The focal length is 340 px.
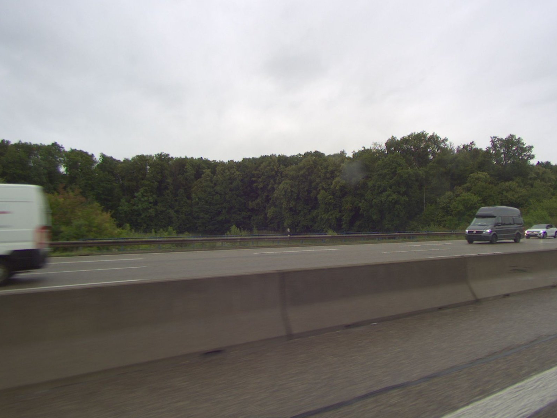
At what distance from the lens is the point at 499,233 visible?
27.2 metres

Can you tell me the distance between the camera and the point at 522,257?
755 cm

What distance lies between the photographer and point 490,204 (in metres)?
76.6

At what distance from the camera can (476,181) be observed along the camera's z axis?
3090 inches

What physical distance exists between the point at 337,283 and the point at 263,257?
9.85 meters

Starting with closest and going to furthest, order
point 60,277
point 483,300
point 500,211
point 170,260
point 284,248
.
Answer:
1. point 483,300
2. point 60,277
3. point 170,260
4. point 284,248
5. point 500,211

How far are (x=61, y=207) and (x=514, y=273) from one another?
432 inches

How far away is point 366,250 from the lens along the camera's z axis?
57.3 ft

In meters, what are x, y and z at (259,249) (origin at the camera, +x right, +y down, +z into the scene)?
(-1.02, 2.15, 18.79)

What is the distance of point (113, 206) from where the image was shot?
966 centimetres

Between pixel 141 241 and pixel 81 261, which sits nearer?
pixel 81 261

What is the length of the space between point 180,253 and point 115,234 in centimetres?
751

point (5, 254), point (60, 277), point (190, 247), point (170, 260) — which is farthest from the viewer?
point (190, 247)

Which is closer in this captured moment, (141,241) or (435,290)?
(435,290)

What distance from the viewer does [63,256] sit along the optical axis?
895 centimetres

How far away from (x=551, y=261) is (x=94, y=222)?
458 inches

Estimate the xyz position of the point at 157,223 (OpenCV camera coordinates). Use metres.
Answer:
(-3.57, 0.40, 10.09)

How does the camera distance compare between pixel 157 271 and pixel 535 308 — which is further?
pixel 157 271

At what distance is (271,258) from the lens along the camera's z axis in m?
13.6

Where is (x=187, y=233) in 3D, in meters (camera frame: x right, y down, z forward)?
(-6.57, 1.70, 24.71)

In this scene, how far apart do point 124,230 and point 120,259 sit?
0.79 m

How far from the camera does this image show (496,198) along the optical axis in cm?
7714

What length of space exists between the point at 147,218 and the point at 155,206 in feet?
1.44
